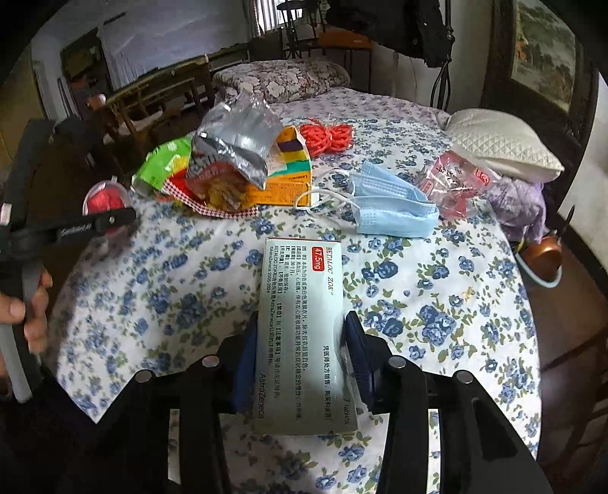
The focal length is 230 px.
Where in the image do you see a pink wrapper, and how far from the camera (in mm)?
[456,186], 175 mm

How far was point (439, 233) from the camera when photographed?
0.173 metres

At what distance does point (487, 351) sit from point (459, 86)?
142.9 centimetres

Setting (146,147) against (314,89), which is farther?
(314,89)

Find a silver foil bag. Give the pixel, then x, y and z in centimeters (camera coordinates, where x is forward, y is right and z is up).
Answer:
(236, 144), at (13.1, -4.4, 7.2)

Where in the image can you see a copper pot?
[542, 258]

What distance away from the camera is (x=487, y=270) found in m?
0.145

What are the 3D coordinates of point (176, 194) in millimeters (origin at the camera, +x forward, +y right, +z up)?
(175, -111, 56)

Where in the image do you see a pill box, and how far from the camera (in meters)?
(304, 327), 0.103 meters

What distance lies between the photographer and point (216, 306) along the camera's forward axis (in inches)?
5.93

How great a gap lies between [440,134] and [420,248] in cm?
28.0

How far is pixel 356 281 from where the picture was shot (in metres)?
0.153

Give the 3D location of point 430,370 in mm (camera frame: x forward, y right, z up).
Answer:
(111, 73, -65)

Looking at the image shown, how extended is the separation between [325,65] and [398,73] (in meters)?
0.472

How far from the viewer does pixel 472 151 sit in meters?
0.393

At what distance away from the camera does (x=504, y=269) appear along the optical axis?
5.62 inches

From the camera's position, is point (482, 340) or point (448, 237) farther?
point (448, 237)

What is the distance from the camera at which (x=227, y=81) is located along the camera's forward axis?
96.6 centimetres

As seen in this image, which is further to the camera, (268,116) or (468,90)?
(468,90)

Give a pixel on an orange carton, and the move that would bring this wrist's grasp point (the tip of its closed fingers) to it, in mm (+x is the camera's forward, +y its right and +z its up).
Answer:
[285, 182], offset (64, -18, 102)

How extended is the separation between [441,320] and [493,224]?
0.430 feet

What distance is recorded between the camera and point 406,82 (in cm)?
108.5

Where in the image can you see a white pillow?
[502,148]
